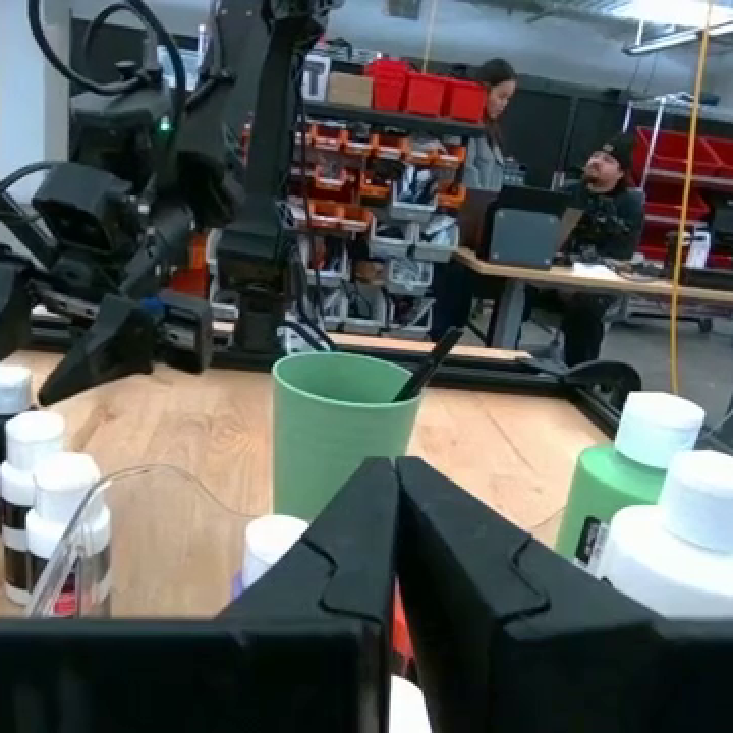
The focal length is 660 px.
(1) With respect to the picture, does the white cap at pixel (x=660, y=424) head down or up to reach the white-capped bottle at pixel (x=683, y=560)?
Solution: down
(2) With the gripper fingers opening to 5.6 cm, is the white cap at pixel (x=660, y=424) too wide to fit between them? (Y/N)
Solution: N
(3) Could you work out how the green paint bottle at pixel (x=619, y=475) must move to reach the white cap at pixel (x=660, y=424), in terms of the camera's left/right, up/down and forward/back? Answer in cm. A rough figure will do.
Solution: 1 cm to the right, then 2 cm up, then 1 cm back
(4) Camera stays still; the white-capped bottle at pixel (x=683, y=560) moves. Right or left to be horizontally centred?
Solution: left
